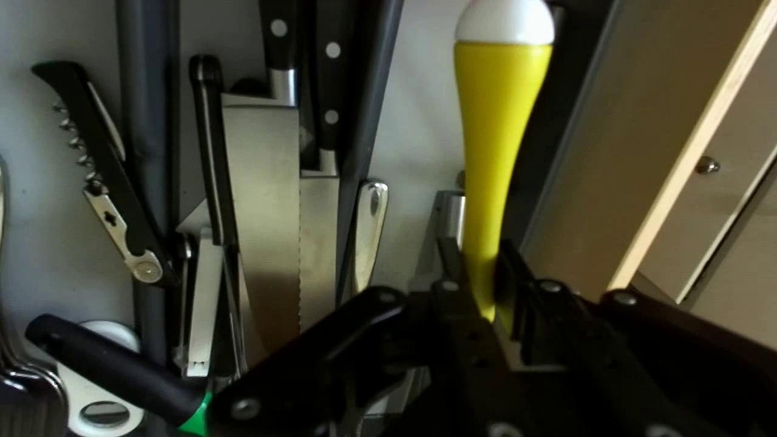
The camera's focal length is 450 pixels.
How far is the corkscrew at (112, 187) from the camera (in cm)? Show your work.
Real span ~ 12.0 cm
Edges: (60, 61), (152, 284)
Span in pixels = sqrt((152 - 60)**2 + (284 - 61)**2) = 241 px
Depth = focal length * real span / span in pixels = 450 * 12.0 / 241 = 22.4 cm
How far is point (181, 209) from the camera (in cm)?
26.5
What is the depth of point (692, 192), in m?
0.738
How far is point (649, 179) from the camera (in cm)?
22.8
